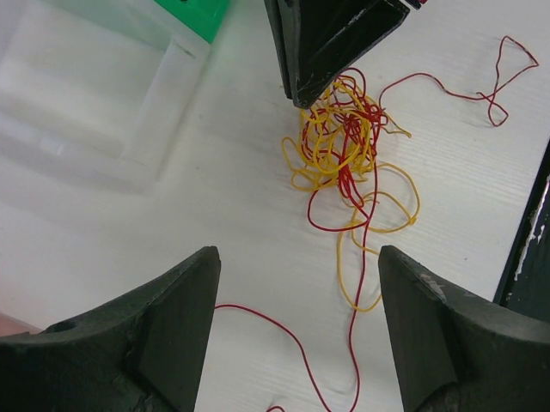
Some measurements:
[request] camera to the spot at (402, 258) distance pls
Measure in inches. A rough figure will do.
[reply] 5
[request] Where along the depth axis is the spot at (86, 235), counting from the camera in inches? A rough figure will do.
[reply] 13
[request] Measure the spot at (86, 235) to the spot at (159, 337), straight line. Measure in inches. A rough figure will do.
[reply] 10
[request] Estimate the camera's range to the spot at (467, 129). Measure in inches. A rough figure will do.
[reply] 12
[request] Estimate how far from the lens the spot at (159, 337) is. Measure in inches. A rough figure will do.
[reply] 3
